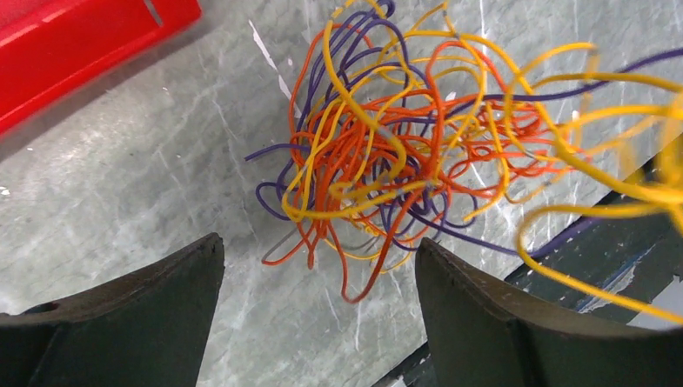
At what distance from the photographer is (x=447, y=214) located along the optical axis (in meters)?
0.235

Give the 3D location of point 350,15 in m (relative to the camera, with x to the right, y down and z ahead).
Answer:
(0.004, -0.090, 0.190)

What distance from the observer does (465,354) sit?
0.091 metres

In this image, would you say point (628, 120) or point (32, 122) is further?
point (628, 120)

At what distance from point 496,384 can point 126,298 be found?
0.080 m

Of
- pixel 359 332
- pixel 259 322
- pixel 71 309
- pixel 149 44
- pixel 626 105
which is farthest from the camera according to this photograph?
pixel 626 105

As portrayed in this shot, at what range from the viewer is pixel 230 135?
0.179 metres

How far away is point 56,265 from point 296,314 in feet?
0.383

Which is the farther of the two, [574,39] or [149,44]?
[574,39]

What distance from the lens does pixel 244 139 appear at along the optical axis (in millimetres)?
182

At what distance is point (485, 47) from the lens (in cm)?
22.4

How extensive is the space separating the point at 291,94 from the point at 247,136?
0.100 ft

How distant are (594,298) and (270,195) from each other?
276mm

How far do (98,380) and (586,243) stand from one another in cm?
32.3

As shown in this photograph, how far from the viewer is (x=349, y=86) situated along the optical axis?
0.194m

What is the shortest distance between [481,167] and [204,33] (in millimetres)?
175

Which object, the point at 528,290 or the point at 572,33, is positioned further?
the point at 528,290

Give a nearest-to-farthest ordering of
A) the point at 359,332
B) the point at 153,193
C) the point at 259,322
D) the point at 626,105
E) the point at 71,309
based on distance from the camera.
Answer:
the point at 71,309, the point at 153,193, the point at 259,322, the point at 359,332, the point at 626,105

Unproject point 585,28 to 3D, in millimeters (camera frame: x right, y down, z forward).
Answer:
(162, -110, 251)

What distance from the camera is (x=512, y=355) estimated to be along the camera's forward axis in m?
0.068

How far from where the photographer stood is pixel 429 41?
0.688 ft

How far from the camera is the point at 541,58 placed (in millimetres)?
238

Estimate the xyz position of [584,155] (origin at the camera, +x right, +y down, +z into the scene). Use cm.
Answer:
(17.1, -2.7, 26.6)
